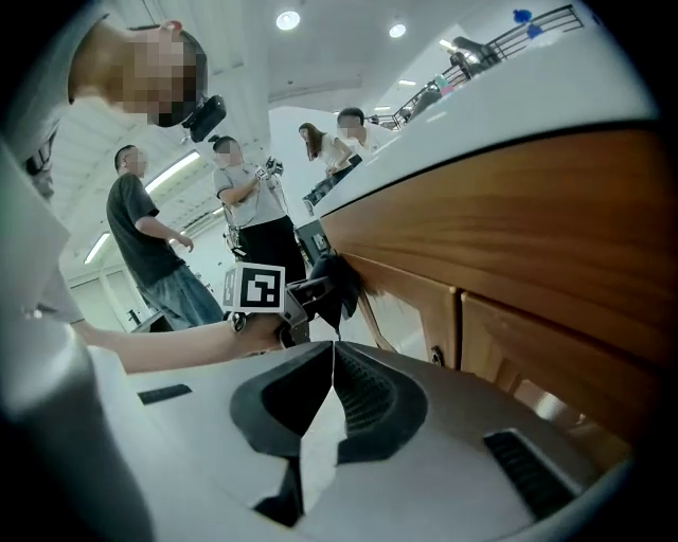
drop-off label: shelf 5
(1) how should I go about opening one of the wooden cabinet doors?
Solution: Grip the door gently at its edge or handle and pull it slowly along its swing, keeping the arm clear of the white countertop above.
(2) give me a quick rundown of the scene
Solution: It's a tilted fisheye view of a bright indoor room with a white ceiling and several lights. A wooden cabinet with a white countertop is on the right, and several people are standing around, with one leaning in close at the upper left. A cube with a black and white square marker is near the middle, by someone's outstretched arm.
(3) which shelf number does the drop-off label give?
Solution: Shelf 5
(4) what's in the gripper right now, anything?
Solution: There's a thin whitish strip visible between the black fingers, but I can't tell whether it's an object being held or just the background showing through the gap.
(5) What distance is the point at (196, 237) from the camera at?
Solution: Depth: 443.3 cm.
